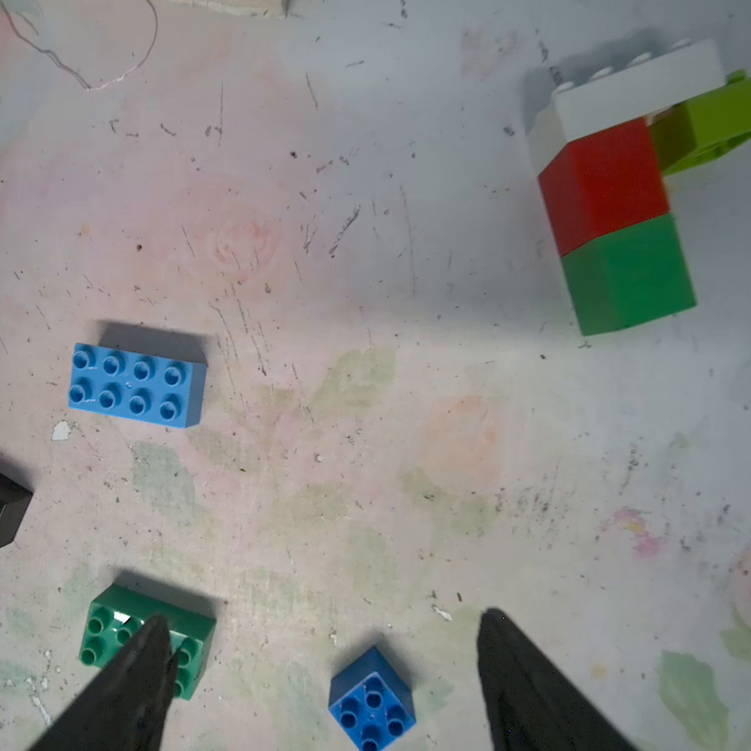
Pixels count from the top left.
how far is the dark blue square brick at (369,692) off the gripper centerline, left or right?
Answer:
2.6 centimetres right
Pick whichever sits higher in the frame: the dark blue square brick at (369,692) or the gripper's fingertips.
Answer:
The gripper's fingertips
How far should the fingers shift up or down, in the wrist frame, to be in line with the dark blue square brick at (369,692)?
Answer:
13.1 centimetres down
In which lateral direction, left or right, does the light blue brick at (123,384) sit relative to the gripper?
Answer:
Left
